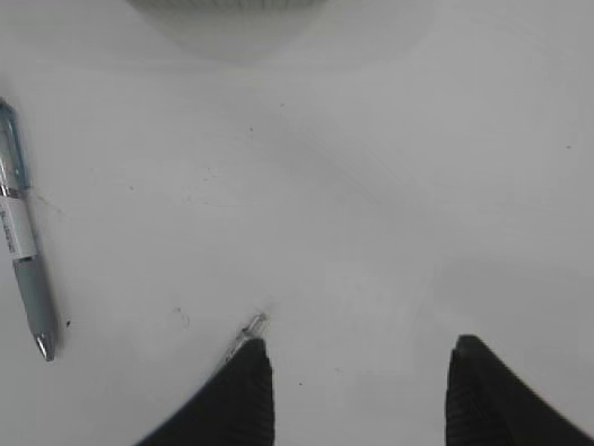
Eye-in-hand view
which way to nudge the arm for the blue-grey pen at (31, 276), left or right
Left
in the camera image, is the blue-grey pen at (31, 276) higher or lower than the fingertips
Higher
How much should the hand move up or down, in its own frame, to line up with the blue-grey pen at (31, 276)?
6.3 cm down
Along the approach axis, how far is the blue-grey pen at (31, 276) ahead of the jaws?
Around 15.7 cm
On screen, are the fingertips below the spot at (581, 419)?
No
